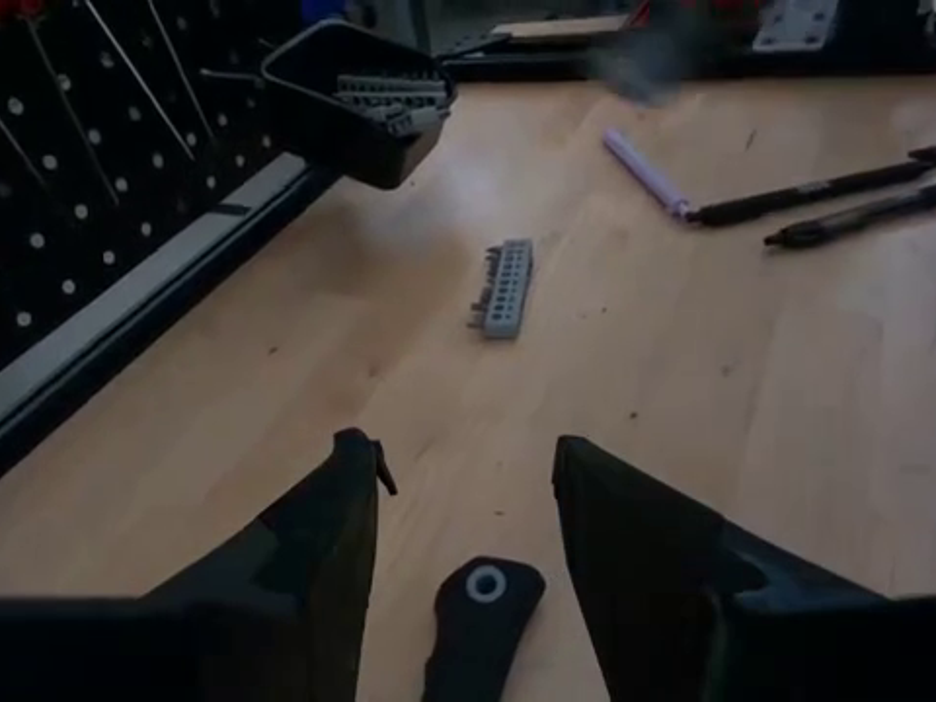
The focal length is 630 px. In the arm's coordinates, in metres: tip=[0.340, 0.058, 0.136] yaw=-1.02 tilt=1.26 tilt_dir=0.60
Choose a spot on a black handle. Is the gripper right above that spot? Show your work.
Black handle: at (478, 623)
Spot straight below the gripper: below the picture
Offset right in the picture ~ -0.004 m
Offset up in the picture ~ 0.043 m
Picture right, in the arm's axes = (cos(yaw), sin(yaw)) = (cos(-1.02), sin(-1.02)) = (0.523, -0.852)
Picture up, in the arm's axes = (-sin(yaw), cos(yaw)) = (0.852, 0.523)
Move = offset right * picture right + offset up * picture up = -0.004 * (0.523, -0.852) + 0.043 * (0.852, 0.523) = (0.035, 0.026) m
Target = tip + move = (0.340, 0.058) + (0.035, 0.026) = (0.375, 0.084) m
Length of the move = sqrt(0.035**2 + 0.026**2) = 0.044 m
Lined up (within 0.02 m)? 0.044 >= 0.02, so no
